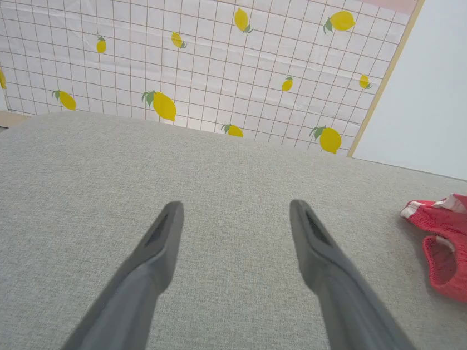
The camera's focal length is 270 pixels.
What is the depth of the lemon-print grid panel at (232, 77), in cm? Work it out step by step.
True size ~ 124.0 cm
Endpoints: (5, 77), (387, 77)
Size in pixels = 387 - 5 = 382 px
Depth = focal length * true size / size in pixels = 270 * 124.0 / 382 = 87.6 cm
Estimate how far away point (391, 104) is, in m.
1.008
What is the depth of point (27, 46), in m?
0.828
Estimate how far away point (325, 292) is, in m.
0.073
